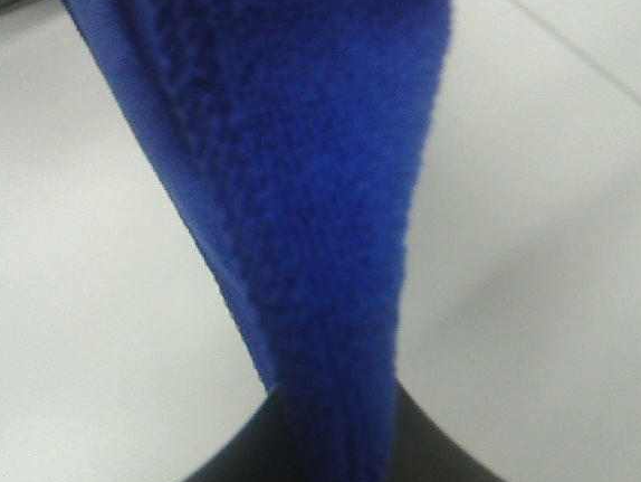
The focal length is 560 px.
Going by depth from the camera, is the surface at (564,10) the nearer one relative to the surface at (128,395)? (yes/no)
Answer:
no
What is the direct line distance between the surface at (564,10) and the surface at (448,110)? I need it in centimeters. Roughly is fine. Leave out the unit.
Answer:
14
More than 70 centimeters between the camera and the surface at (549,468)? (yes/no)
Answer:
no
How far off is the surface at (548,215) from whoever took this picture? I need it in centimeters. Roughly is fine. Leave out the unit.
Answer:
39
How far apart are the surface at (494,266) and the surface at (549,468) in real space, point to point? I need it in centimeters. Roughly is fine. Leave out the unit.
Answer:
13
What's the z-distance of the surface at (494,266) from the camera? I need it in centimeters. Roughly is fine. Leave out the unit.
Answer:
38
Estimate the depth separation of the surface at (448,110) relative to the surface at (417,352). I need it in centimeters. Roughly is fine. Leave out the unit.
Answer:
6
